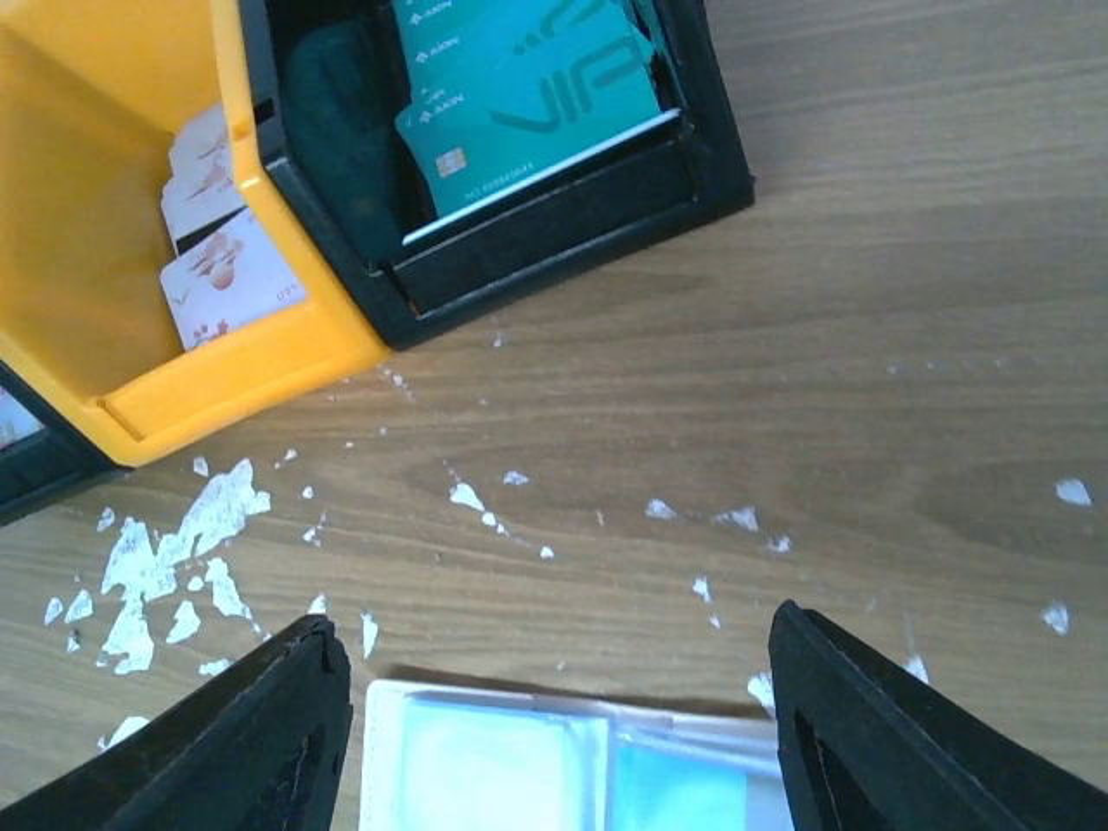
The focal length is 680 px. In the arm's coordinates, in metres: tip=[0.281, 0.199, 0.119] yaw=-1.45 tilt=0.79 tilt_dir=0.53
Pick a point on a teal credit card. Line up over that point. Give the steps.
Teal credit card: pixel (506, 116)
Spot straight below the gripper: (703, 617)
Gap right in the image: about -0.056 m
Gap up in the image: about 0.170 m
Image right, in the arm's axes = (cos(yaw), sin(yaw)) = (cos(-1.45), sin(-1.45)) = (0.121, -0.993)
Image up, in the arm's axes = (-sin(yaw), cos(yaw)) = (0.993, 0.121)
Move = gap right * image right + gap up * image up = -0.056 * (0.121, -0.993) + 0.170 * (0.993, 0.121) = (0.162, 0.076) m
New position = tip + move = (0.281, 0.199) + (0.162, 0.076) = (0.443, 0.275) m
Distance to move = sqrt(0.162^2 + 0.076^2) = 0.179 m
Lined up before moving (within 0.02 m)? 0.179 >= 0.02, so no
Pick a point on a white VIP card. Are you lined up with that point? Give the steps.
White VIP card: pixel (232, 281)
Spot straight below the gripper: (703, 617)
Gap right in the image: about -0.177 m
Gap up in the image: about 0.129 m
Image right, in the arm's axes = (cos(yaw), sin(yaw)) = (cos(-1.45), sin(-1.45)) = (0.121, -0.993)
Image up, in the arm's axes = (-sin(yaw), cos(yaw)) = (0.993, 0.121)
Move = gap right * image right + gap up * image up = -0.177 * (0.121, -0.993) + 0.129 * (0.993, 0.121) = (0.107, 0.191) m
New position = tip + move = (0.281, 0.199) + (0.107, 0.191) = (0.388, 0.390) m
Distance to move = sqrt(0.107^2 + 0.191^2) = 0.219 m
Lined up (within 0.02 m)? 0.219 >= 0.02, so no
